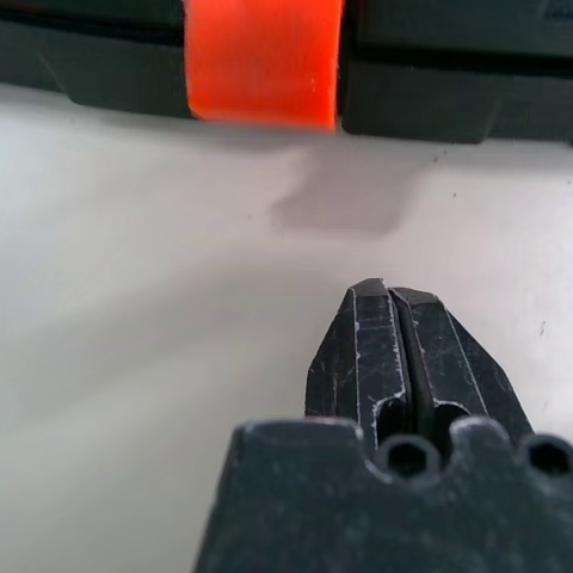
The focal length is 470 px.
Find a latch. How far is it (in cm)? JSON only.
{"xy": [263, 60], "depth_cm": 8.6}
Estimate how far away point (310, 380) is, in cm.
6.8
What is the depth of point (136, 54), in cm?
10.3
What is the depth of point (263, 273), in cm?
11.5
